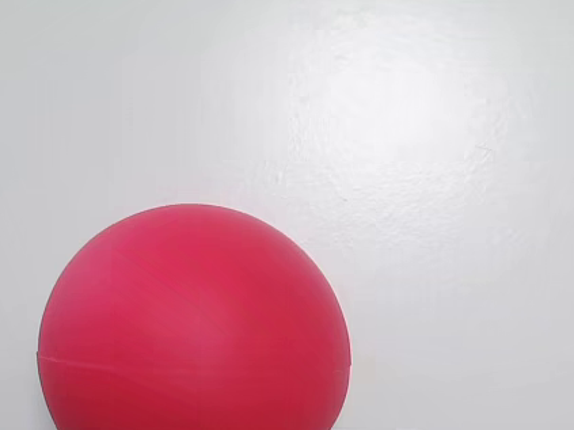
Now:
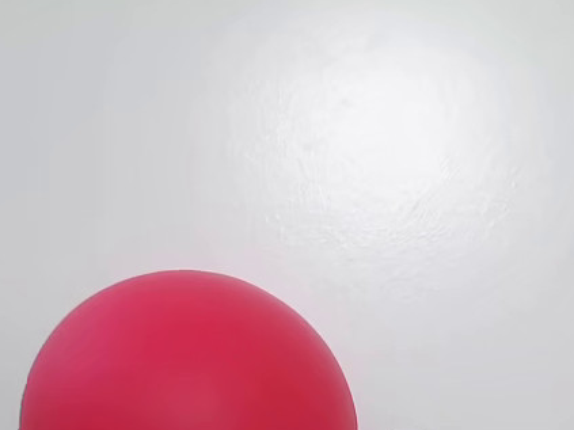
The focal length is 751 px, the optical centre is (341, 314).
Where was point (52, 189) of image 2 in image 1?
[67, 138]
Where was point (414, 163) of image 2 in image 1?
[402, 114]
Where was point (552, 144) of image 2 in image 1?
[531, 99]
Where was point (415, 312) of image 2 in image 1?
[403, 250]
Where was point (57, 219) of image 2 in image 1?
[72, 165]
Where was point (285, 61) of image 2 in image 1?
[285, 23]
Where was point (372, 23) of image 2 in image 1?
out of view
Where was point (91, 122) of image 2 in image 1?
[105, 78]
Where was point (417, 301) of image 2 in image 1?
[404, 240]
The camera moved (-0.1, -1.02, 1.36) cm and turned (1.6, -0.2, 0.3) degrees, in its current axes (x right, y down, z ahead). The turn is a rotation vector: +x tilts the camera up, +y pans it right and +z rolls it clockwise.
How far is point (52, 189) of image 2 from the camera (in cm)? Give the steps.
In image 1: (67, 138)
Lens distortion: too large to triangulate
Depth by eye: about 16.8 cm
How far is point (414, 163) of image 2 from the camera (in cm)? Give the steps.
In image 1: (402, 114)
Lens distortion: too large to triangulate
Depth by eye: about 17.0 cm
